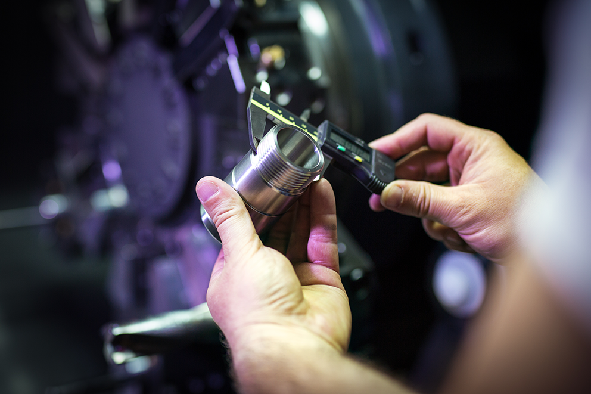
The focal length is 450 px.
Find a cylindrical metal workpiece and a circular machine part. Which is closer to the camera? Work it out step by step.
Cylindrical metal workpiece: pixel (273, 176), depth ≈ 33.9 cm
Circular machine part: pixel (148, 128), depth ≈ 66.7 cm
Depths: 33.9 < 66.7
Closer to the camera: cylindrical metal workpiece
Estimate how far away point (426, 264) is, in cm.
76.1
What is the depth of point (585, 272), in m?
0.314
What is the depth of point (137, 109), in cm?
69.1
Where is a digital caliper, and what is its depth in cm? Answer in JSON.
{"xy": [326, 139], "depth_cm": 39.6}
